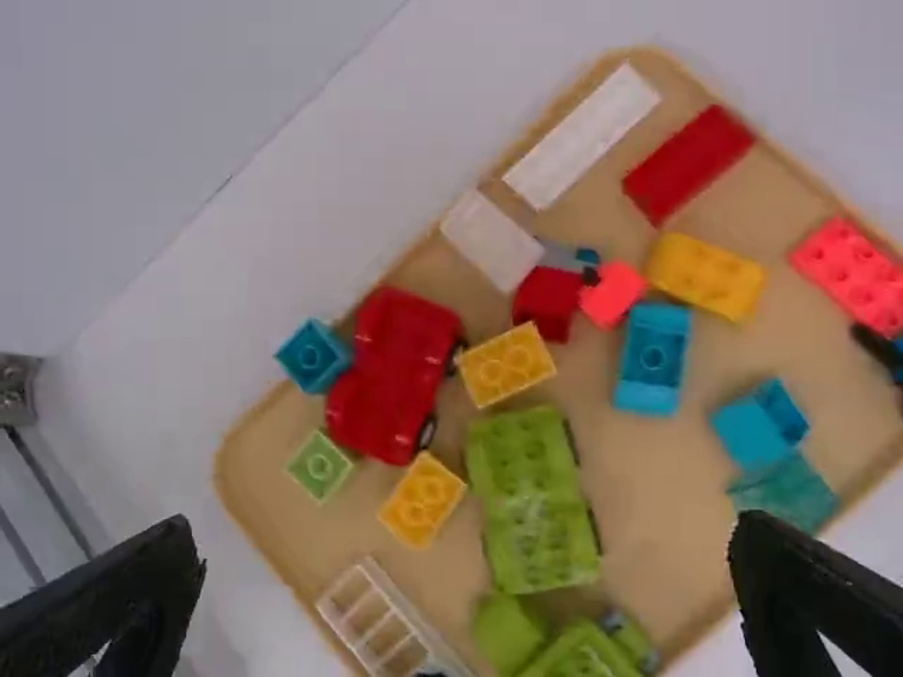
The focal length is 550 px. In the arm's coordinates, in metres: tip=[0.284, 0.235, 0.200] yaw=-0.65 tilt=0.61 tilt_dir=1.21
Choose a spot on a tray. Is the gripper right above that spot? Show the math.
Tray: at (651, 488)
Spot straight below the gripper: (539, 455)
Offset right in the image ≈ 0.060 m
Offset up in the image ≈ -0.020 m
Image right, in the arm's axes = (cos(yaw), sin(yaw)) = (cos(-0.65), sin(-0.65)) = (0.796, -0.605)
Image up, in the arm's axes = (-sin(yaw), cos(yaw)) = (0.605, 0.796)
Move = offset right × image right + offset up × image up = 0.060 × (0.796, -0.605) + (-0.020) × (0.605, 0.796) = (0.036, -0.052) m
Goal = tip + move = (0.284, 0.235) + (0.036, -0.052) = (0.320, 0.183) m
Length of the move = √(0.036² + (-0.052)²) = 0.063 m
Lined up (within 0.02 m)? 0.063 ≥ 0.02, so no
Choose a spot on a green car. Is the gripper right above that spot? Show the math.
Green car: at (529, 497)
Spot straight below the gripper: (539, 455)
Offset right in the image ≈ -0.007 m
Offset up in the image ≈ -0.023 m
Image right, in the arm's axes = (cos(yaw), sin(yaw)) = (cos(-0.65), sin(-0.65)) = (0.796, -0.605)
Image up, in the arm's axes = (-sin(yaw), cos(yaw)) = (0.605, 0.796)
Move = offset right × image right + offset up × image up = -0.007 × (0.796, -0.605) + (-0.023) × (0.605, 0.796) = (-0.019, -0.014) m
Goal = tip + move = (0.284, 0.235) + (-0.019, -0.014) = (0.265, 0.221) m
Length of the move = √((-0.019)² + (-0.014)²) = 0.024 m
Lined up (within 0.02 m)? 0.024 ≥ 0.02, so no
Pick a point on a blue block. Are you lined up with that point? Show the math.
Blue block: at (653, 357)
Spot straight below the gripper: (539, 455)
Offset right in the image ≈ 0.061 m
Offset up in the image ≈ 0.052 m
Image right, in the arm's axes = (cos(yaw), sin(yaw)) = (cos(-0.65), sin(-0.65)) = (0.796, -0.605)
Image up, in the arm's axes = (-sin(yaw), cos(yaw)) = (0.605, 0.796)
Move = offset right × image right + offset up × image up = 0.061 × (0.796, -0.605) + 0.052 × (0.605, 0.796) = (0.080, 0.004) m
Goal = tip + move = (0.284, 0.235) + (0.080, 0.004) = (0.364, 0.239) m
Length of the move = √(0.080² + 0.004²) = 0.080 m
Lined up (within 0.02 m)? 0.080 ≥ 0.02, so no
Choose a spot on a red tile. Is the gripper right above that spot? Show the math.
Red tile: at (690, 164)
Spot straight below the gripper: (539, 455)
Offset right in the image ≈ 0.085 m
Offset up in the image ≈ 0.156 m
Image right, in the arm's axes = (cos(yaw), sin(yaw)) = (cos(-0.65), sin(-0.65)) = (0.796, -0.605)
Image up, in the arm's axes = (-sin(yaw), cos(yaw)) = (0.605, 0.796)
Move = offset right × image right + offset up × image up = 0.085 × (0.796, -0.605) + 0.156 × (0.605, 0.796) = (0.162, 0.073) m
Goal = tip + move = (0.284, 0.235) + (0.162, 0.073) = (0.446, 0.308) m
Length of the move = √(0.162² + 0.073²) = 0.178 m
Lined up (within 0.02 m)? 0.178 ≥ 0.02, so no
